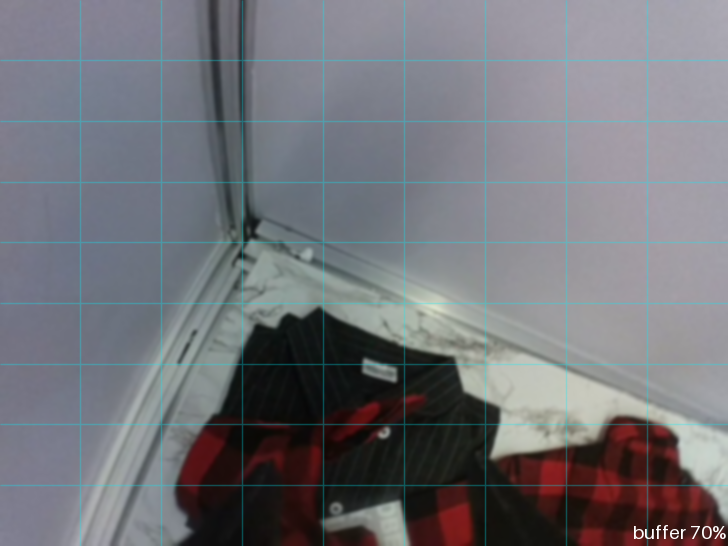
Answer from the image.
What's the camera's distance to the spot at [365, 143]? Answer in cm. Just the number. 30.0
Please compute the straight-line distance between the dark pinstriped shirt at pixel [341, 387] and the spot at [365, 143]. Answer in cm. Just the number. 20.3
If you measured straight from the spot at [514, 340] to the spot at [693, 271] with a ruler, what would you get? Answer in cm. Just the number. 21.9
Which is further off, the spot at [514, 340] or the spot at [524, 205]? spot at [514, 340]
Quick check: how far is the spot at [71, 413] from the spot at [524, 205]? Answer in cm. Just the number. 40.6
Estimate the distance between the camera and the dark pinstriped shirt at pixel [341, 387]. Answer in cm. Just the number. 31.7
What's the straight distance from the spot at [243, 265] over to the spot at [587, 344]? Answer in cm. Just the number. 41.8
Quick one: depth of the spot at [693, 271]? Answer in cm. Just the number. 26.6
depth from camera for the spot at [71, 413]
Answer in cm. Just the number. 22.9
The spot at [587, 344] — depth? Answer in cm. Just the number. 41.8
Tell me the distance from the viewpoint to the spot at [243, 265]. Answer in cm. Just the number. 40.8
